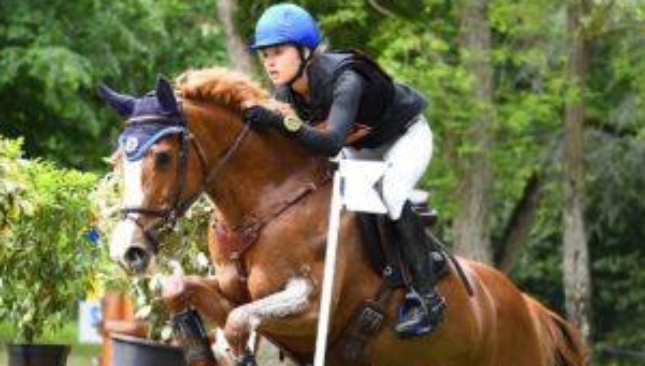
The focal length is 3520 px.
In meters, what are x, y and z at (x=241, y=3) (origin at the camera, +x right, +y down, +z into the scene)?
(-0.89, -1.99, 39.04)

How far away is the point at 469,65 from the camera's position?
3905 centimetres

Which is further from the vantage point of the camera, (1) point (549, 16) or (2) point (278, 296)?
(1) point (549, 16)

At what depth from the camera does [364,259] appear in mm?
12916

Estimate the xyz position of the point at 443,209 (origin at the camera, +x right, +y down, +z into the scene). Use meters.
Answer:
(1.48, 0.33, 42.98)

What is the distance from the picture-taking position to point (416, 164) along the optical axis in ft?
43.1

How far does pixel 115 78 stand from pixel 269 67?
3293 cm

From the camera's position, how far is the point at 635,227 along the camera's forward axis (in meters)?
66.2

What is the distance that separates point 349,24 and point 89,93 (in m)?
7.01

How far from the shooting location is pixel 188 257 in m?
16.5

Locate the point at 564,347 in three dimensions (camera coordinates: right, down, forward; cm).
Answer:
(109, 74, 1597)

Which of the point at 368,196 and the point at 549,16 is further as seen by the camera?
the point at 549,16

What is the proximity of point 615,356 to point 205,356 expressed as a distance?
186 ft

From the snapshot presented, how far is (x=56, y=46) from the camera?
43763mm

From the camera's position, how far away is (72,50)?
44.6m

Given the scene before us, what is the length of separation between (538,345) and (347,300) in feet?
8.69

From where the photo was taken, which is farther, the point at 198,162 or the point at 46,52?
the point at 46,52

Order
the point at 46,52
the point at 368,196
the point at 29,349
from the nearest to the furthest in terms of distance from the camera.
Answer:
the point at 368,196
the point at 29,349
the point at 46,52

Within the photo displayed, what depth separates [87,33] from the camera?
148ft

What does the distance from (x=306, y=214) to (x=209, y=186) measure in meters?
0.40

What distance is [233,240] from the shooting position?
1244cm

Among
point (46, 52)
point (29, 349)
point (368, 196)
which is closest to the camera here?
point (368, 196)

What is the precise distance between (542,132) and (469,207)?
17.1m
